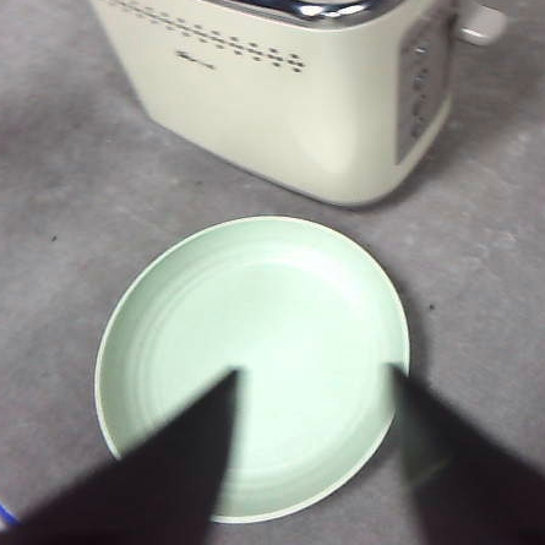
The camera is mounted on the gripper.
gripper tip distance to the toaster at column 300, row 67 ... 22.4 cm
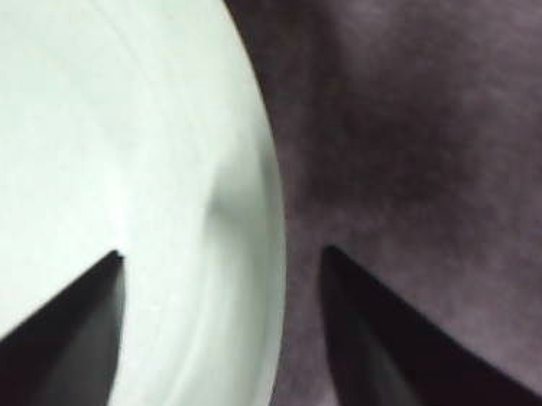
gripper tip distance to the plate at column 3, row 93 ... 7.5 cm
